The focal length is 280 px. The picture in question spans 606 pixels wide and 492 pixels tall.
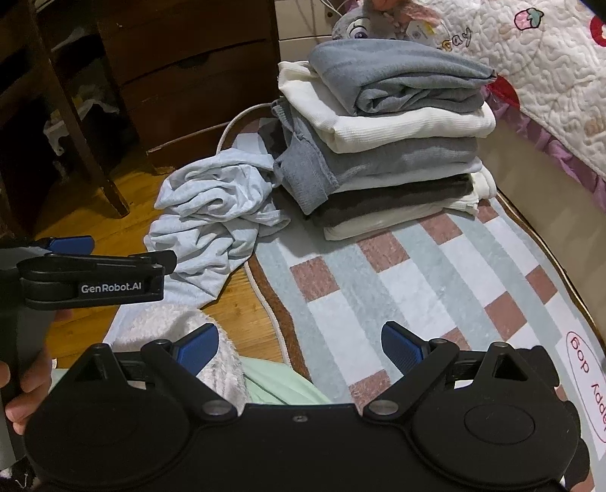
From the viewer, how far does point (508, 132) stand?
0.439 meters

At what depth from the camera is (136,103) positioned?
471 mm

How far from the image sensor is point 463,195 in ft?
1.536

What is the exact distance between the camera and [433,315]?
38.9cm

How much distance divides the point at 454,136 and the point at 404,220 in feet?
0.573

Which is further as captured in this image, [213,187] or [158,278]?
[213,187]

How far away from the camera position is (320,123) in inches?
13.08

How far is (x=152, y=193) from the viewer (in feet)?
1.989

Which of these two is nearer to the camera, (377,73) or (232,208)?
(377,73)

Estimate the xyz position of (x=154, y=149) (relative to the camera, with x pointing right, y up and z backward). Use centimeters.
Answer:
(-34.7, 27.4, -58.0)

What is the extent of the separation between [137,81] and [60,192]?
1.827 ft

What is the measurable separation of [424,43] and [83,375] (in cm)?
71.2

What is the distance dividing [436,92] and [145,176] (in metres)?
0.689

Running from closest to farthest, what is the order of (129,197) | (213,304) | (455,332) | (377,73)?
1. (377,73)
2. (455,332)
3. (213,304)
4. (129,197)

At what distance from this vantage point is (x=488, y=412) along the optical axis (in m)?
0.048

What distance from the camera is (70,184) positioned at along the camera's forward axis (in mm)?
702

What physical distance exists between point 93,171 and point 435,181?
660mm

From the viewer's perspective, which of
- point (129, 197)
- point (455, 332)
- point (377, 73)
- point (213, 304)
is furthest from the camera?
point (129, 197)

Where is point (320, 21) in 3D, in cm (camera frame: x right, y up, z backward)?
(6.3, 72.7, -61.9)

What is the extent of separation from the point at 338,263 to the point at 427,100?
0.285 meters

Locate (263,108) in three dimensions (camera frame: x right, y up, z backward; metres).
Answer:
(-0.082, 0.354, -0.576)

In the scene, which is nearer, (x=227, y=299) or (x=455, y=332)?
(x=455, y=332)

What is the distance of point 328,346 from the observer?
14.84 inches
